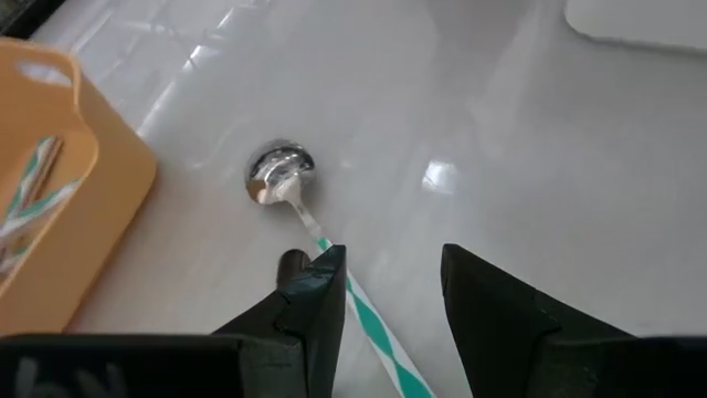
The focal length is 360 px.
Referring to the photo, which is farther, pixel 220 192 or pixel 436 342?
pixel 220 192

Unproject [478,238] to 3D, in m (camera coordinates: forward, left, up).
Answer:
(0.192, -0.066, -0.019)

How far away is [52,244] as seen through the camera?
0.18 m

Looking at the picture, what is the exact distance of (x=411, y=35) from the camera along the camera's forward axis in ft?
0.85

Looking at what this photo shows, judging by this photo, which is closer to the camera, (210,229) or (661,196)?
(661,196)

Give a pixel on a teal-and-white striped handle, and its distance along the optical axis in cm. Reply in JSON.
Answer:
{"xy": [375, 327], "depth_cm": 18.1}

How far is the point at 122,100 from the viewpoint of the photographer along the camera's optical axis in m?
0.29

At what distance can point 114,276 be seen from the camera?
225 mm

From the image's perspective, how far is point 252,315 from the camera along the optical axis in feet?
0.21

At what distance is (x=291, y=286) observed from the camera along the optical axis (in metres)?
0.08

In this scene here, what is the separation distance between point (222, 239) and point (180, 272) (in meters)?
0.03

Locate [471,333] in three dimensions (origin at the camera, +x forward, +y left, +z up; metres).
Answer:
(0.083, -0.027, -0.030)

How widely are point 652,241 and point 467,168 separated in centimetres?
9.6

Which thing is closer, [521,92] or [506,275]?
[506,275]

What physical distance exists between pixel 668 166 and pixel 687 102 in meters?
0.04

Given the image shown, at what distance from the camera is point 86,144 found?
0.26m

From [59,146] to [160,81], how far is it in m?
0.09

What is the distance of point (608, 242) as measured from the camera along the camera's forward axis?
0.18 metres
